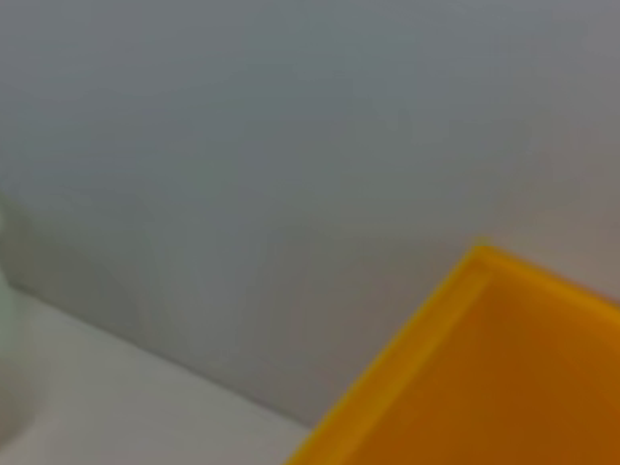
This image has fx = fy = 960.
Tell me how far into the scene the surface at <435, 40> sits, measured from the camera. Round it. The surface at <435, 40> is at a depth of 29 cm.
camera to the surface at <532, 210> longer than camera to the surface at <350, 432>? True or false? true
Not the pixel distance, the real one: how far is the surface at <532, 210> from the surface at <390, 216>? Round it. The vector from the surface at <532, 210> to the surface at <390, 216> has a length of 5 cm.
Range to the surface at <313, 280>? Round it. The depth of the surface at <313, 280> is 36 cm.
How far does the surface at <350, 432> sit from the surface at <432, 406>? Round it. Measured in 3D, the distance from the surface at <432, 406> to the surface at <350, 432> is 6 cm.
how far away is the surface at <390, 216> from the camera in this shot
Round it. The surface at <390, 216> lies at roughly 33 cm from the camera.
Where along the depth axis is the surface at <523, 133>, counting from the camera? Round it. From the lens, the surface at <523, 133> is about 29 cm away.
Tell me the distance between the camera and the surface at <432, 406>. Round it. The distance from the camera to the surface at <432, 406> comes out to 30 cm.
